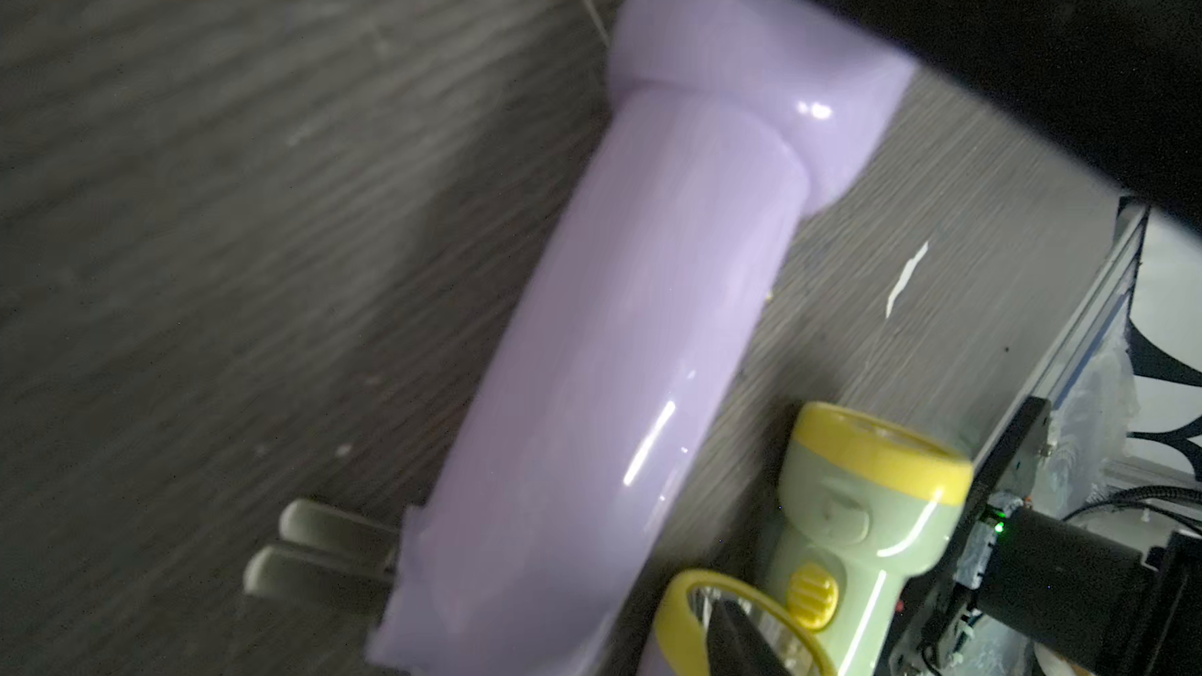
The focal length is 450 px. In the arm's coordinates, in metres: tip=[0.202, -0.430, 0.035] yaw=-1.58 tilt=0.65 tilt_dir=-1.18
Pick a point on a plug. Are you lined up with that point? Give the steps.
Plug: at (325, 580)
Spot straight below the gripper: (564, 587)
Error right in the picture: about -0.046 m
Error up in the picture: about 0.022 m
Picture right, in the arm's axes = (cos(yaw), sin(yaw)) = (cos(-1.58), sin(-1.58)) = (-0.009, -1.000)
Picture up, in the arm's axes = (-sin(yaw), cos(yaw)) = (1.000, -0.009)
Move = error right * picture right + error up * picture up = -0.046 * (-0.009, -1.000) + 0.022 * (1.000, -0.009) = (0.022, 0.046) m
Goal = tip + move = (0.202, -0.430) + (0.022, 0.046) = (0.224, -0.384) m
Length of the move = sqrt(0.022^2 + 0.046^2) = 0.051 m
Lined up (within 0.02 m)? 0.051 >= 0.02, so no
